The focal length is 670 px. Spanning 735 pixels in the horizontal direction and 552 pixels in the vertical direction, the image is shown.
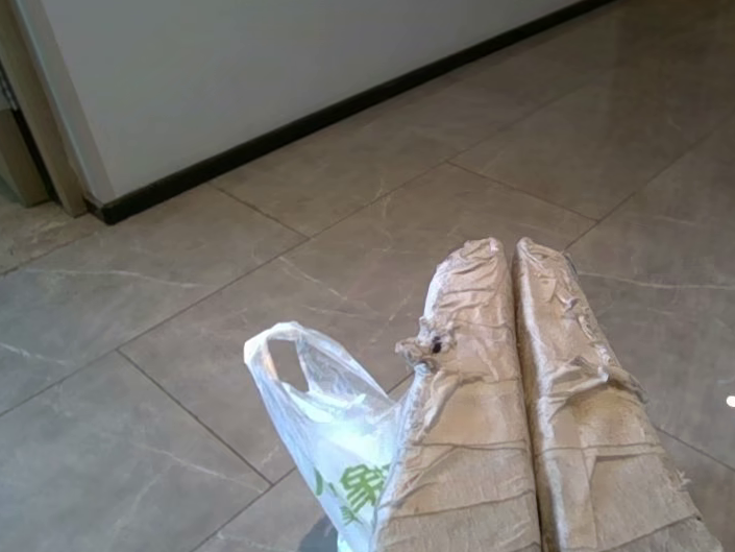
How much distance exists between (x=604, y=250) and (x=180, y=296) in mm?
790

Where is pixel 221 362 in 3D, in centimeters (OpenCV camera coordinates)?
(-23.0, 13.9, 110.9)

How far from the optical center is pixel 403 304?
46.66 inches

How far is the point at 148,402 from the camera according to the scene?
41.56 inches

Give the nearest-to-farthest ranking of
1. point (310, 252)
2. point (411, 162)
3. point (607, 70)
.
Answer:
point (310, 252) < point (411, 162) < point (607, 70)

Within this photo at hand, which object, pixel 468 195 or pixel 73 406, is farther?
pixel 468 195

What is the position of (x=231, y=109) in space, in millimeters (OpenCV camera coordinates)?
(-303, -377, 1595)

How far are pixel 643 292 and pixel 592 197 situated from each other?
334mm

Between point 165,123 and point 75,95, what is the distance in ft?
0.620

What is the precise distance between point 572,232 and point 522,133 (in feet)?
1.499

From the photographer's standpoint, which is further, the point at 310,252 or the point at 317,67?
the point at 317,67

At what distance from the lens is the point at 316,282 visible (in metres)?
1.260

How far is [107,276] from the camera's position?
1.339 m

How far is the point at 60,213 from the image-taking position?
1556mm

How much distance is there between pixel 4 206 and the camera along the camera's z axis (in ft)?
5.266

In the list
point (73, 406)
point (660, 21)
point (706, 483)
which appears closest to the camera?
point (706, 483)

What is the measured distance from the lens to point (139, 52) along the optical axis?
1398mm

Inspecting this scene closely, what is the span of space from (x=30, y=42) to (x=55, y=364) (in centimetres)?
59.3

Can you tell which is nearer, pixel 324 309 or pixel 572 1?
pixel 324 309

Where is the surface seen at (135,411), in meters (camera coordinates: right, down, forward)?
(-0.342, 0.202, 1.042)

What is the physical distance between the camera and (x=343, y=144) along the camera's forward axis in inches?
67.64

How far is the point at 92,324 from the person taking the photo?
122.3 cm

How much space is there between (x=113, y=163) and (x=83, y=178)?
67mm
